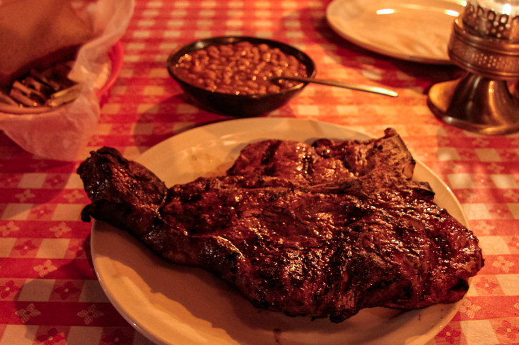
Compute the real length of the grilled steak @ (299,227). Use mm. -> 297
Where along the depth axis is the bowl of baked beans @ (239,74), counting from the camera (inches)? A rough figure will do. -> 22
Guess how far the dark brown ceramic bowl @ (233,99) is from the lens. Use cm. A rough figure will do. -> 51
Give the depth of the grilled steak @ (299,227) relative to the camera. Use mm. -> 377
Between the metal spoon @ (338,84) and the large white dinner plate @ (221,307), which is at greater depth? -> metal spoon
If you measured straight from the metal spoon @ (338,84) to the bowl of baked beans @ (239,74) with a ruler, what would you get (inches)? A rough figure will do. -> 4
